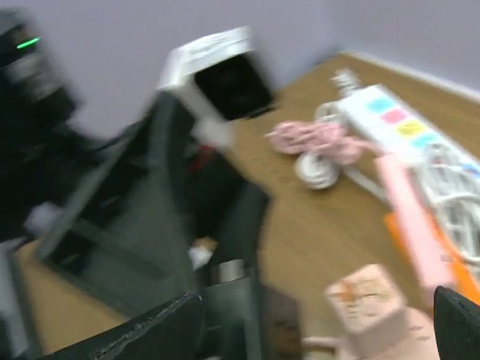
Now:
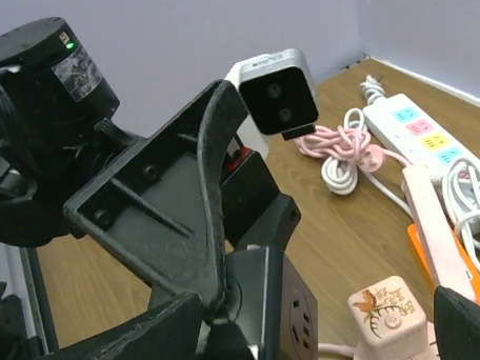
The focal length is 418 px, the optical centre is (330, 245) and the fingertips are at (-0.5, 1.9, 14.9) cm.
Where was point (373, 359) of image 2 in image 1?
[356, 348]
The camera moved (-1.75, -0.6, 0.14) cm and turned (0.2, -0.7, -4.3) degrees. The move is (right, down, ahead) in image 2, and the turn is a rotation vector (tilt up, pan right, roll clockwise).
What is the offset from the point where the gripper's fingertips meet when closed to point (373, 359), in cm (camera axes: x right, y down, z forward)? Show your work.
Same point in image 1: (356, 348)
Lens distortion: small
Without the rotation = (356, 348) rotated by (-0.2, 0.7, 4.3) degrees = (353, 351)
Parallax in x = 353 - 373 = -20 px
Pixels from centre = 353 - 330 = 23 px
Depth = (focal length * move right - pixels from centre * move ahead) / parallax = (418 * (-1.75) - 23 * 0.14) / (-20) = (-731.5 - 3.22) / (-20) = -734.72 / (-20) = 36.7 cm
Right of the camera = (x - centre x) * depth / focal length = (373 - 330) * 36.7 / 418 = 3.8 cm
Down from the camera = (y - centre y) * depth / focal length = (359 - 245) * 36.7 / 418 = 10.0 cm
Offset = (right, down, depth) - fingertips = (3.8, 10.0, 36.7) - (-0.5, 1.9, 14.9) = (4.3, 8.1, 21.8) cm
Between the fingers? no
